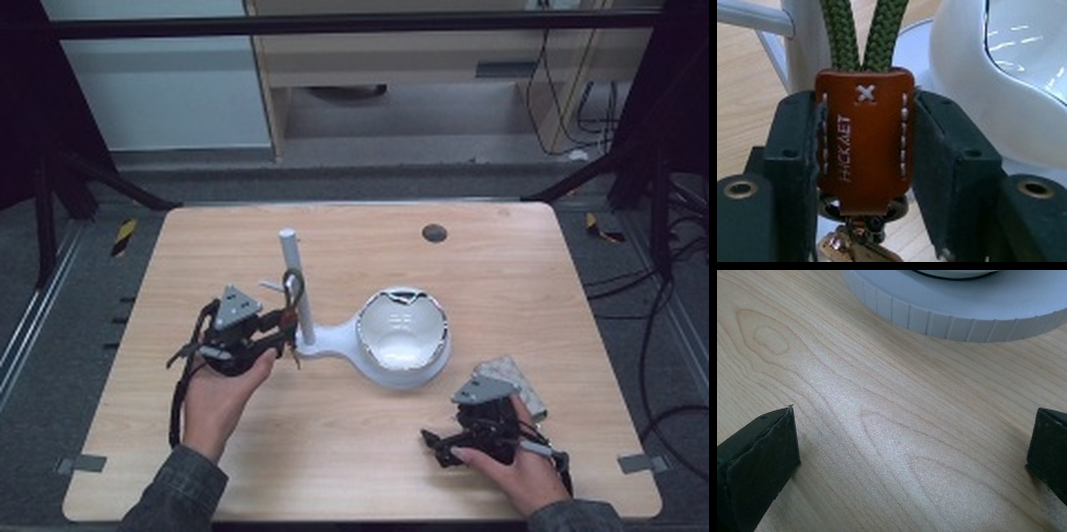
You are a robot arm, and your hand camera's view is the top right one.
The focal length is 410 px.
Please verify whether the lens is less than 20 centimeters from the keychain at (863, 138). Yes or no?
yes

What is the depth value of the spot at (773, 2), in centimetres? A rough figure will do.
Looks like 34 centimeters.

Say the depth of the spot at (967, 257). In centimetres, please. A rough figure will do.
Depth: 9 centimeters.

